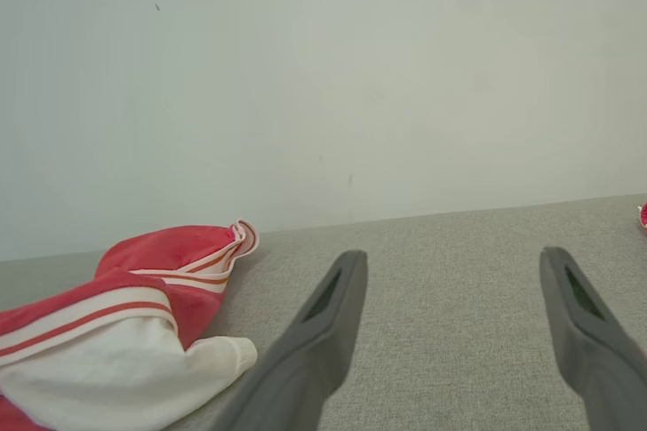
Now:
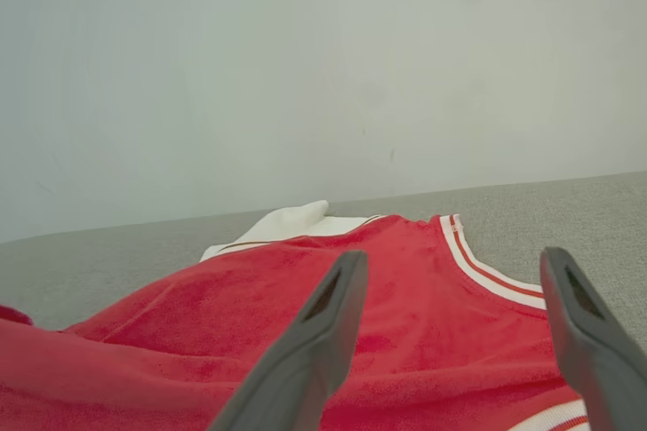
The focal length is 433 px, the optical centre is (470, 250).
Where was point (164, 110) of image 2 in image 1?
[113, 133]
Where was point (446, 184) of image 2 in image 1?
[405, 209]
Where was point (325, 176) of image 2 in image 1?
[281, 201]
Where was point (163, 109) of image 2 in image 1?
[111, 132]
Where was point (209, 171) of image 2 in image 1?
[160, 196]
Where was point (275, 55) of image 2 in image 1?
[229, 80]
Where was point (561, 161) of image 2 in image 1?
[518, 187]
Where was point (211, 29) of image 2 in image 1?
[162, 53]
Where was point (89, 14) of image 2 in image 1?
[35, 36]
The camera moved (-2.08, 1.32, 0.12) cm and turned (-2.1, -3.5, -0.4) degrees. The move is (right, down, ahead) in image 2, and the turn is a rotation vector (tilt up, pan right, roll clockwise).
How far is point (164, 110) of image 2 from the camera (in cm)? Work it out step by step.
Same point in image 1: (113, 133)
Lens distortion: too large to triangulate
Estimated depth ≈ 60.1 cm
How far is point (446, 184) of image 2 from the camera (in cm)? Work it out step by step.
Same point in image 1: (405, 209)
Lens distortion: small
With the camera's turn undone = (405, 209) rotated by (2.1, 3.5, 0.4) degrees = (432, 193)
Shift in x = 432 − 446 = -14 px
Pixels from centre = 432 − 470 = -38 px
Depth = (focal length × move right − pixels from centre × move ahead) ÷ shift = (433 × (-2.08) − (-38) × 0.12) ÷ (-14) = (-900.64 − (-4.56)) ÷ (-14) = -896.08 ÷ (-14) = 64.0 cm
